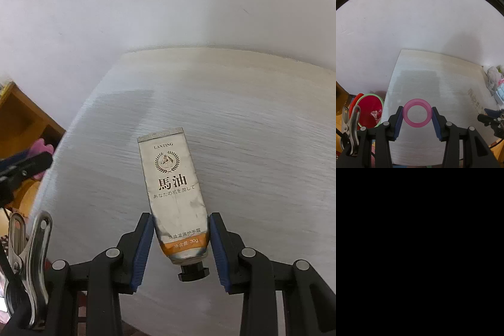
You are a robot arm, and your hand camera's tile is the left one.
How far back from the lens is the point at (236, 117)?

around 19.8 cm

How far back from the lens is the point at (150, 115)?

around 23.6 cm

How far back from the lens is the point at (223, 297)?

around 13.9 cm

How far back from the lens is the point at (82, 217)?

around 21.5 cm

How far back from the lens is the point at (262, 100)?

around 19.6 cm

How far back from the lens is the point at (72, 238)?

around 20.9 cm

